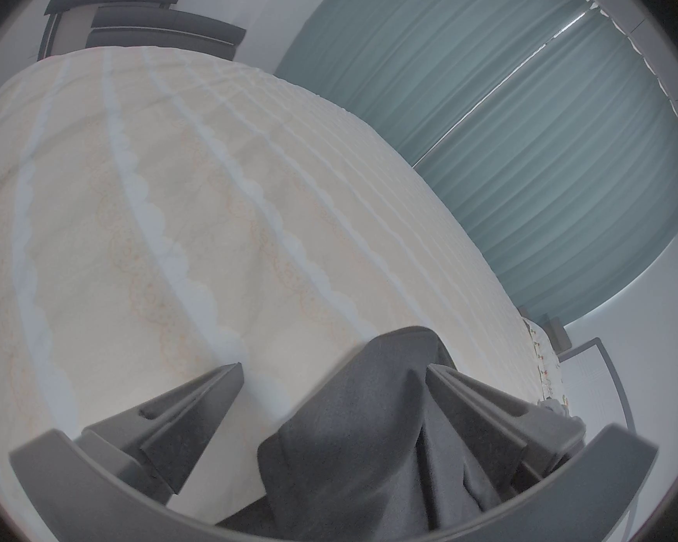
Q1. Measured from the camera, is the spot at (396, 102) farther than the spot at (163, 276)?
Options: Yes | No
A1. Yes

Q2. Can you tell me whether the spot at (224, 279) or the spot at (376, 142) is closer to the camera?
Options: the spot at (376, 142) | the spot at (224, 279)
A2. the spot at (224, 279)

Q3. Of the spot at (193, 173) and the spot at (411, 91), which is a longer way from the camera?
Options: the spot at (411, 91) | the spot at (193, 173)
A3. the spot at (411, 91)

